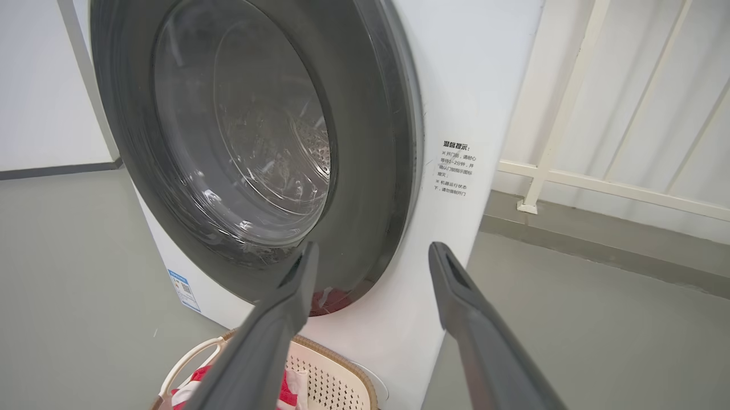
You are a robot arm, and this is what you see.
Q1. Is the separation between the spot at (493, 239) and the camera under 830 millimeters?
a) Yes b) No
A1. b

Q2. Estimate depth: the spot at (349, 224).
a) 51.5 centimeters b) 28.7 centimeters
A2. b

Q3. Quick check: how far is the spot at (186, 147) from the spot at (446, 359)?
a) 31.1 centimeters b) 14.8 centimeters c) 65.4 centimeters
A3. c

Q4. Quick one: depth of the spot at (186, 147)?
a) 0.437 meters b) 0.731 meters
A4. a

